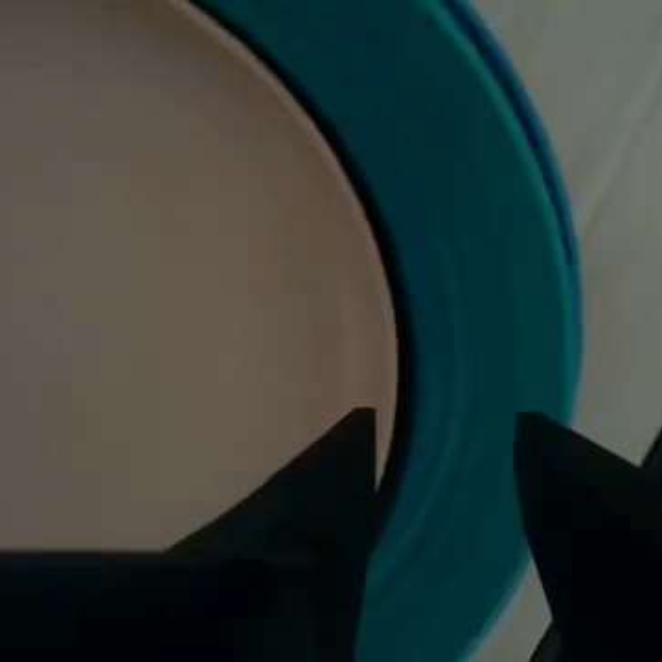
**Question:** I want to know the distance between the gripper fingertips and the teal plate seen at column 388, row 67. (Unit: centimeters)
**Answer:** 8.3 centimeters

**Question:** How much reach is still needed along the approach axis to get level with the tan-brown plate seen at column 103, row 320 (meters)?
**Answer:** 0.063 meters

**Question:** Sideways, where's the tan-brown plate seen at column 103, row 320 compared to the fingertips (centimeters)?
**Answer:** 9.4 centimeters to the left

